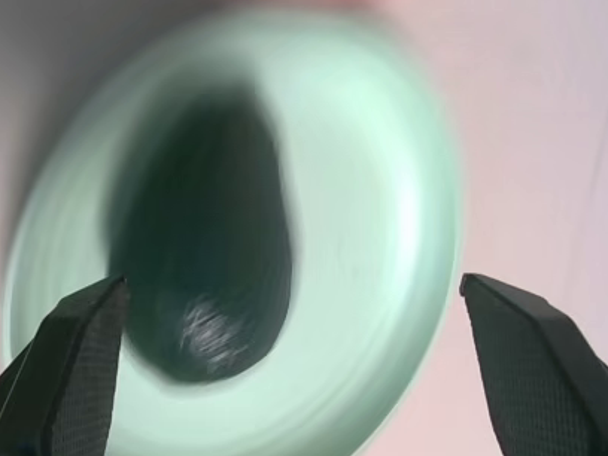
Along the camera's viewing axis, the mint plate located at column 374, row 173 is 25.0 cm out.
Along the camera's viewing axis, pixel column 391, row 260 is 26.8 cm out.
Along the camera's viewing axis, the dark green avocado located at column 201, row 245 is 19.1 cm out.
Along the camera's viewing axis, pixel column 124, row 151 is 18.5 cm out.
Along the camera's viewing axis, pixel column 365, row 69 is 22.4 cm out.
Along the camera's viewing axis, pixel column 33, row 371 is 8.6 cm out.
